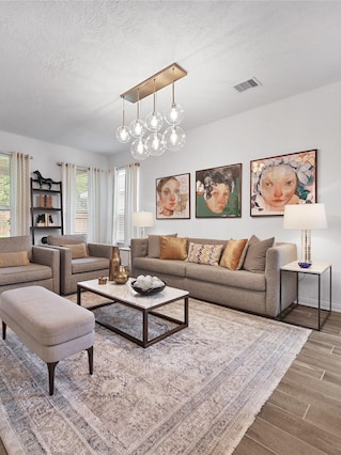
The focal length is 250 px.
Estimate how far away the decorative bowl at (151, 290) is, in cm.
234.2
